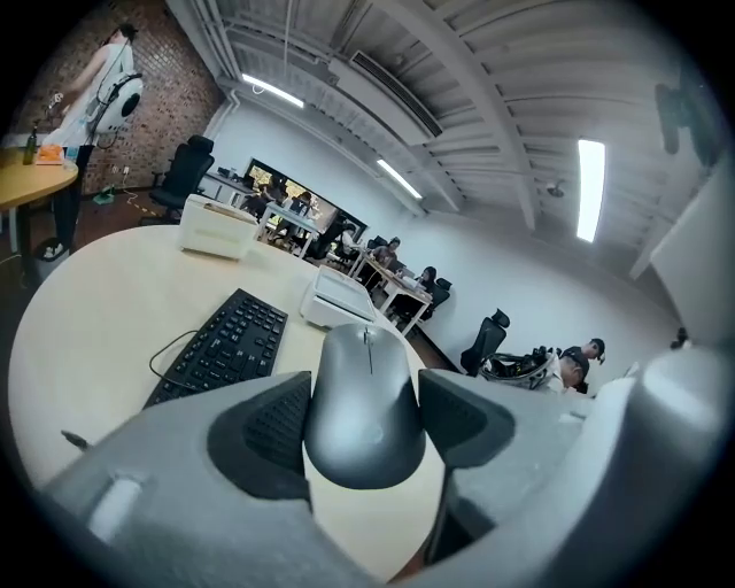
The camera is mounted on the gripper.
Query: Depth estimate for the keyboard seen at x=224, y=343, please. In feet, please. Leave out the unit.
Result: 0.7
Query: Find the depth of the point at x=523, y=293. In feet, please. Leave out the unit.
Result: 6.7
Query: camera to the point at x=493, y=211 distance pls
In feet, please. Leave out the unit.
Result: 9.0
